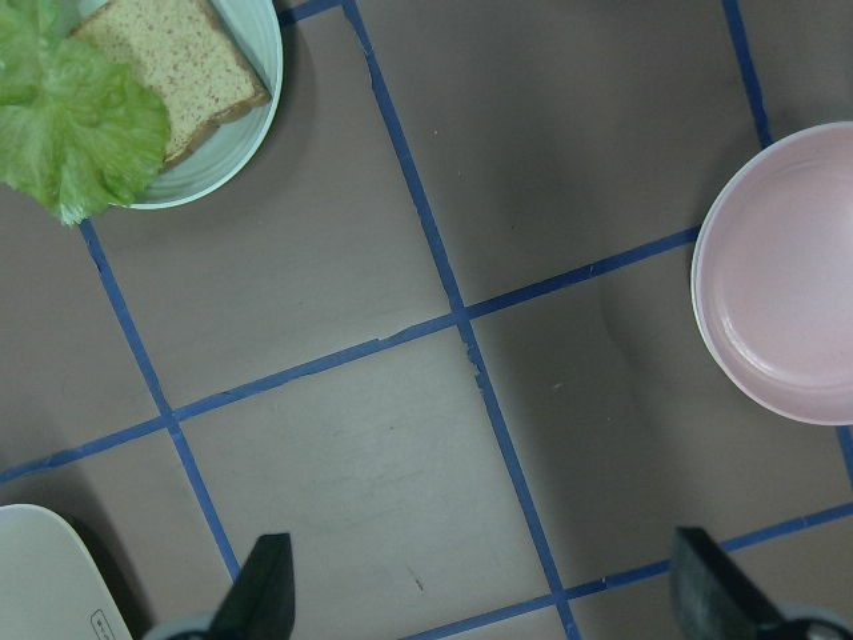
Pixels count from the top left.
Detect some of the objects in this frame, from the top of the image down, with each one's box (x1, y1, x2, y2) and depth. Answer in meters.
bread slice: [72, 0, 271, 169]; 0.417 m
green lettuce leaf: [0, 0, 169, 224]; 0.416 m
light green plate: [77, 0, 284, 209]; 0.427 m
pink bowl: [692, 123, 853, 425]; 0.435 m
white cutting board: [0, 504, 132, 640]; 0.477 m

